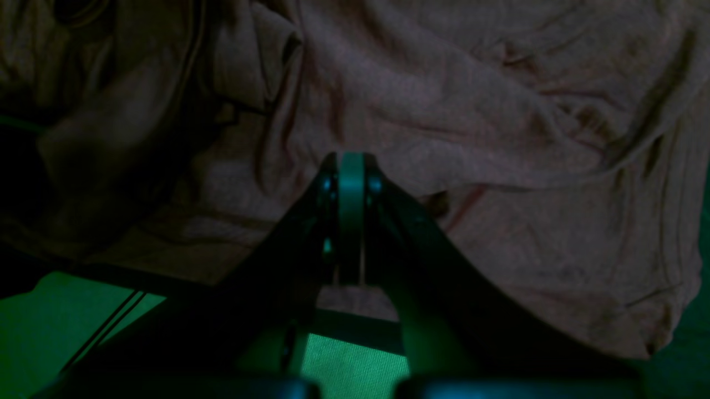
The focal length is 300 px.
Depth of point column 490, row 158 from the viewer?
I'd estimate 0.145 m.
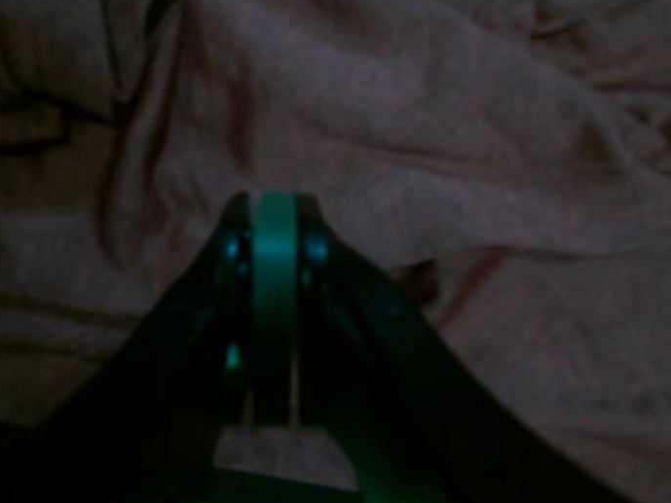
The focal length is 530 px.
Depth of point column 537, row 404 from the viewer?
I'd estimate 0.159 m.
